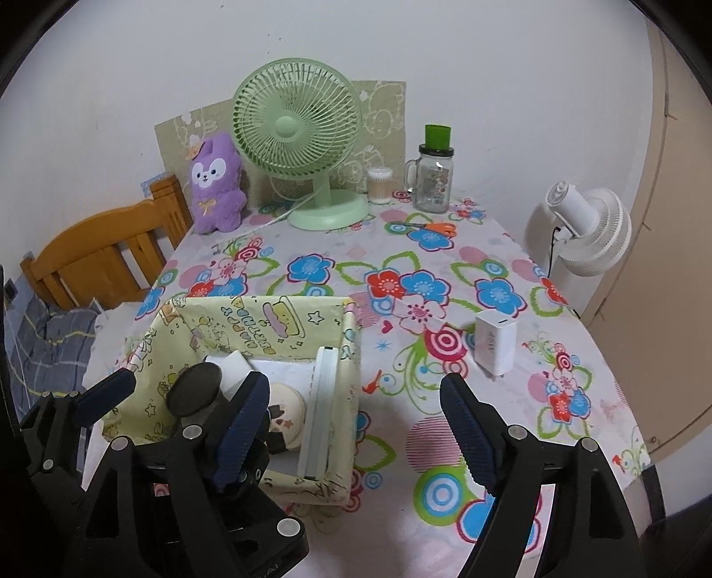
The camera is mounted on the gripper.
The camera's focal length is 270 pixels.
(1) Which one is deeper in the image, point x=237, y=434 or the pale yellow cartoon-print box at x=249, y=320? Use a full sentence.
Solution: From the camera's viewpoint, the farther of the pale yellow cartoon-print box at x=249, y=320 and point x=237, y=434 is the pale yellow cartoon-print box at x=249, y=320.
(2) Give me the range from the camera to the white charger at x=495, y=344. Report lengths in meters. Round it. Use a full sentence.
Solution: Measured from the camera, the white charger at x=495, y=344 is 0.24 m away.
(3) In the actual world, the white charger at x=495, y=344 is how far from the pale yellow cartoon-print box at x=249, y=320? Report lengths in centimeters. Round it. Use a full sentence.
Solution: The real-world distance between the white charger at x=495, y=344 and the pale yellow cartoon-print box at x=249, y=320 is approximately 24 cm.
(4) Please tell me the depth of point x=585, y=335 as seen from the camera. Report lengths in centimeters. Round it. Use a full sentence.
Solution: Relative to the camera, point x=585, y=335 sits at a depth of 29 cm.
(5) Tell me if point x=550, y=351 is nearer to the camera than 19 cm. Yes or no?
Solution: no
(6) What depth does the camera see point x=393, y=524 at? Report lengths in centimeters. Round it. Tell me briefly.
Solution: The distance between the lens and point x=393, y=524 is 17 cm.
